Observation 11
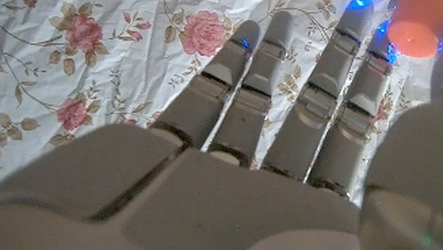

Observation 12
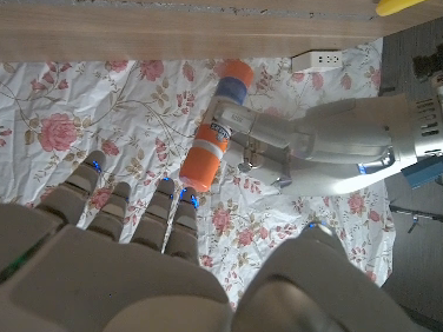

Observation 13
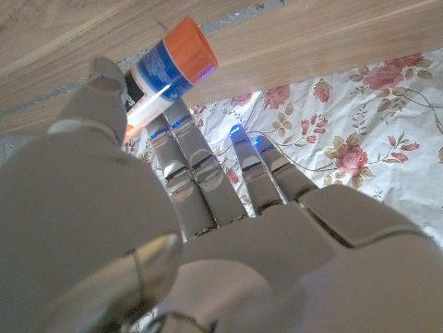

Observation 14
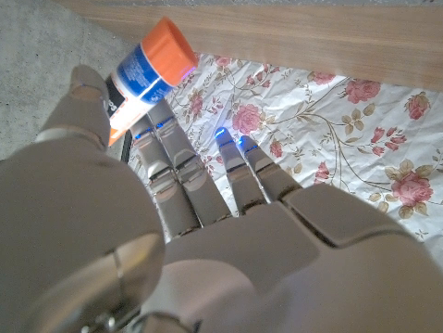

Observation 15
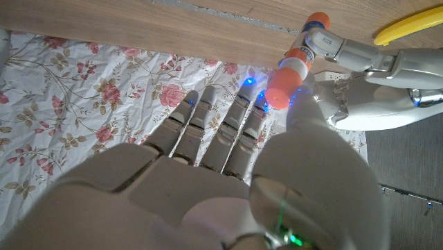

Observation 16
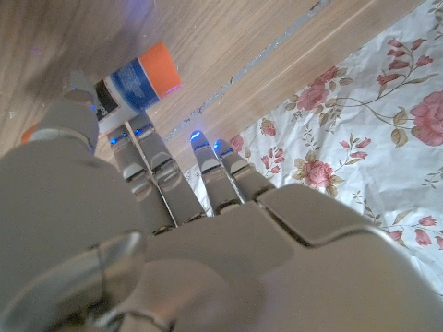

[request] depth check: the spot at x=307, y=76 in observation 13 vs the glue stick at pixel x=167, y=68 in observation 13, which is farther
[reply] the spot at x=307, y=76 in observation 13
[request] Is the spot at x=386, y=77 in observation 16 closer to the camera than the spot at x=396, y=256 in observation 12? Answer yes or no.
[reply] yes
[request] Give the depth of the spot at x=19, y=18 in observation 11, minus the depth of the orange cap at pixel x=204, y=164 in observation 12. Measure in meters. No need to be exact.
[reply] 0.38 metres
